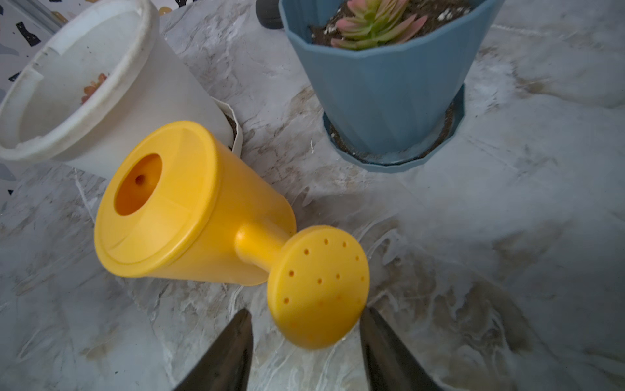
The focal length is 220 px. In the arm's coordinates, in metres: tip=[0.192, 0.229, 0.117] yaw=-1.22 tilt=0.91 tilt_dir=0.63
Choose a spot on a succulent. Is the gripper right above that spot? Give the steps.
Succulent: at (374, 27)
Spot straight below the gripper: (309, 319)
Gap right in the image ≈ 0.046 m
Gap up in the image ≈ 0.176 m
Image right, in the arm's axes = (cos(yaw), sin(yaw)) = (cos(-1.22), sin(-1.22)) = (0.344, -0.939)
Image up, in the arm's axes = (-sin(yaw), cos(yaw)) = (0.939, 0.344)
Move = gap right * image right + gap up * image up = 0.046 * (0.344, -0.939) + 0.176 * (0.939, 0.344) = (0.181, 0.017) m
New position = tip + move = (0.192, 0.229) + (0.181, 0.017) = (0.373, 0.246) m
Distance to move = sqrt(0.181^2 + 0.017^2) = 0.182 m
Lined up (within 0.02 m)? 0.182 >= 0.02, so no
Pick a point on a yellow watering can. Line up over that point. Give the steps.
Yellow watering can: at (194, 219)
Spot straight below the gripper: (309, 319)
Gap right in the image ≈ -0.055 m
Gap up in the image ≈ 0.041 m
Image right, in the arm's axes = (cos(yaw), sin(yaw)) = (cos(-1.22), sin(-1.22)) = (0.344, -0.939)
Image up, in the arm's axes = (-sin(yaw), cos(yaw)) = (0.939, 0.344)
Move = gap right * image right + gap up * image up = -0.055 * (0.344, -0.939) + 0.041 * (0.939, 0.344) = (0.020, 0.066) m
New position = tip + move = (0.192, 0.229) + (0.020, 0.066) = (0.212, 0.295) m
Distance to move = sqrt(0.020^2 + 0.066^2) = 0.069 m
Lined up already (within 0.02 m)? 0.069 >= 0.02, so no
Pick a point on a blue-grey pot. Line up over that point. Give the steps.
Blue-grey pot: at (387, 90)
Spot straight below the gripper: (309, 319)
Gap right in the image ≈ 0.047 m
Gap up in the image ≈ 0.113 m
Image right, in the arm's axes = (cos(yaw), sin(yaw)) = (cos(-1.22), sin(-1.22)) = (0.344, -0.939)
Image up, in the arm's axes = (-sin(yaw), cos(yaw)) = (0.939, 0.344)
Move = gap right * image right + gap up * image up = 0.047 * (0.344, -0.939) + 0.113 * (0.939, 0.344) = (0.122, -0.005) m
New position = tip + move = (0.192, 0.229) + (0.122, -0.005) = (0.314, 0.224) m
Distance to move = sqrt(0.122^2 + (-0.005)^2) = 0.122 m
Lined up already (within 0.02 m)? 0.122 >= 0.02, so no
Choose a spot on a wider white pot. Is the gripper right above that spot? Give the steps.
Wider white pot: at (150, 93)
Spot straight below the gripper: (309, 319)
Gap right in the image ≈ -0.128 m
Gap up in the image ≈ 0.147 m
Image right, in the arm's axes = (cos(yaw), sin(yaw)) = (cos(-1.22), sin(-1.22)) = (0.344, -0.939)
Image up, in the arm's axes = (-sin(yaw), cos(yaw)) = (0.939, 0.344)
Move = gap right * image right + gap up * image up = -0.128 * (0.344, -0.939) + 0.147 * (0.939, 0.344) = (0.094, 0.171) m
New position = tip + move = (0.192, 0.229) + (0.094, 0.171) = (0.286, 0.400) m
Distance to move = sqrt(0.094^2 + 0.171^2) = 0.195 m
Lined up (within 0.02 m)? 0.195 >= 0.02, so no
